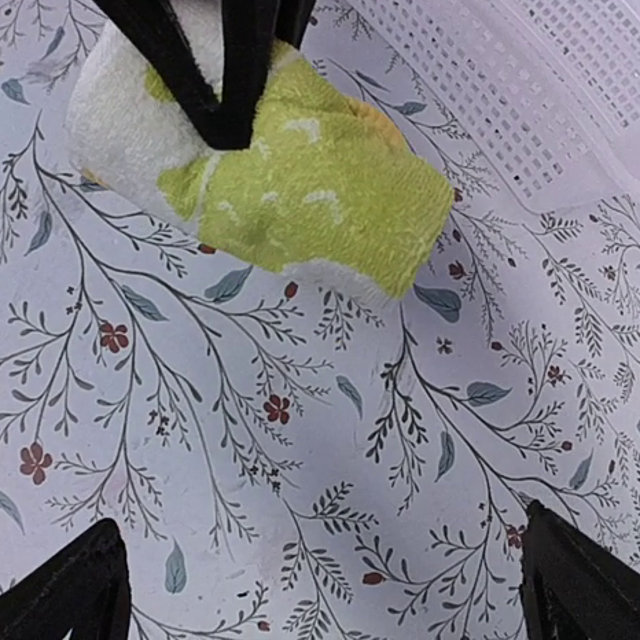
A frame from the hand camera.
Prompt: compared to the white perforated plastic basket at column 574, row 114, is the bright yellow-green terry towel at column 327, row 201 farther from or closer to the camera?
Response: closer

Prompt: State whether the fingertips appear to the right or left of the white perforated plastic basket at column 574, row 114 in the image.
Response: left

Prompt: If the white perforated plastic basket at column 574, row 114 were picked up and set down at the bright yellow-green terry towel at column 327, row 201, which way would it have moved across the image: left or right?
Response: left

